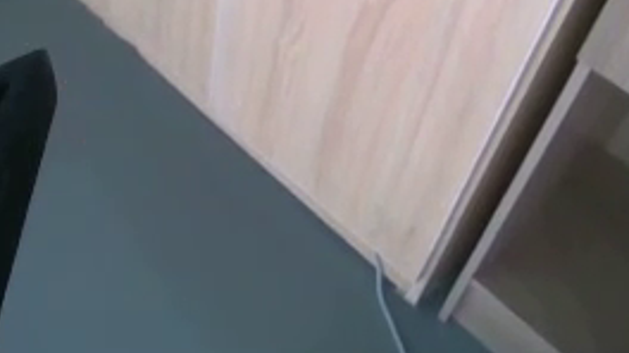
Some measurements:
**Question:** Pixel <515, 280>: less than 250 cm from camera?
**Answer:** yes

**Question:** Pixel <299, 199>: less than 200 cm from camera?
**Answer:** yes

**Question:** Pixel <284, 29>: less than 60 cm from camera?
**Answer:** no

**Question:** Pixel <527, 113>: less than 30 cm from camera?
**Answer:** no

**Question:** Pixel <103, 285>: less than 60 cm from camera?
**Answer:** no

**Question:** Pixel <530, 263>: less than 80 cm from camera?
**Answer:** no

